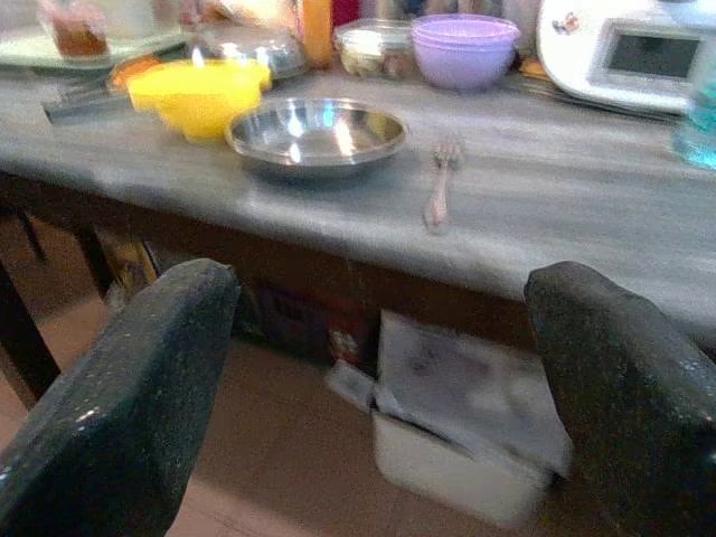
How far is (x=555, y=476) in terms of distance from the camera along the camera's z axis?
2.225 feet

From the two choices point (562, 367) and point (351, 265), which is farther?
point (351, 265)

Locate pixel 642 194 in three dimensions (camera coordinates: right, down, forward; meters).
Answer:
(0.238, -0.056, 0.378)

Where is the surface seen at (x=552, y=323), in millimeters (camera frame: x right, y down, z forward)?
(40, 13, 92)

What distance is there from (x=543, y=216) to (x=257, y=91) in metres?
0.28

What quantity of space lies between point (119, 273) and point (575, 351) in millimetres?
1308

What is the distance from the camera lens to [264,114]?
1.422 ft

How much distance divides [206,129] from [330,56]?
13.54 inches

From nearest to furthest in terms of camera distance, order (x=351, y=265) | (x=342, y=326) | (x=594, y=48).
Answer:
(x=351, y=265)
(x=594, y=48)
(x=342, y=326)

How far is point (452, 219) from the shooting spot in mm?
334

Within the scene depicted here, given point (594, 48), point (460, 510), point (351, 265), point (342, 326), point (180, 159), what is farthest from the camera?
point (342, 326)

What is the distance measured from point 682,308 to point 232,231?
1.002ft

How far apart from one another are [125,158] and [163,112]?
0.06m

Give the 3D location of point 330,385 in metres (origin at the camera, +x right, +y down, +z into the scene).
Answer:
(-0.065, 0.295, 1.074)

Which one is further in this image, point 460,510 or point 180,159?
point 460,510

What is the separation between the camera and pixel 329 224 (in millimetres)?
325

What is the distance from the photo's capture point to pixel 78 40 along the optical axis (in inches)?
24.64

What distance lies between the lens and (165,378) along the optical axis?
0.213ft

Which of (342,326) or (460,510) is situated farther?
(342,326)

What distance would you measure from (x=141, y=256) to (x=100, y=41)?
477 millimetres

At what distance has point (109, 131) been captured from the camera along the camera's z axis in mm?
478

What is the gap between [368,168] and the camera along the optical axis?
1.186 feet

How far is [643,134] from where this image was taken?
19.68 inches
